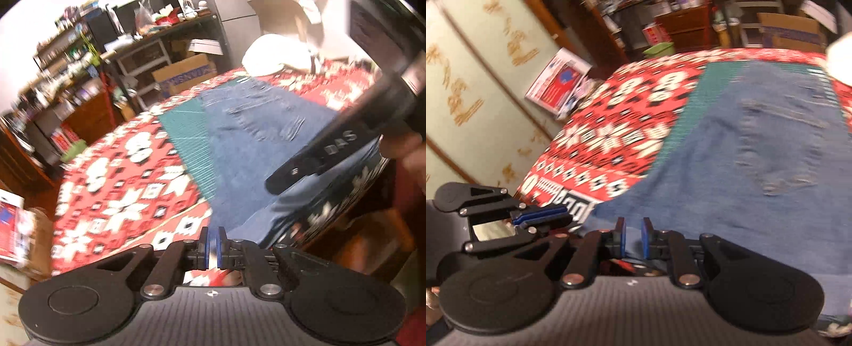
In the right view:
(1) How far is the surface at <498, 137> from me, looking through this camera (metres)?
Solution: 1.255 m
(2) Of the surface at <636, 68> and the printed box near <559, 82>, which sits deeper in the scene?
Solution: the printed box near <559, 82>
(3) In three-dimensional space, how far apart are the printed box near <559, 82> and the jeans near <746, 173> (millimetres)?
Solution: 1600 mm
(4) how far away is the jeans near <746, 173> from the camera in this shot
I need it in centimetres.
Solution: 19.5 cm
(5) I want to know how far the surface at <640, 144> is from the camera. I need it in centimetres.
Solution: 33.4 cm
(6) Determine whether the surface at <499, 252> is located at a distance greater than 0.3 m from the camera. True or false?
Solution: false
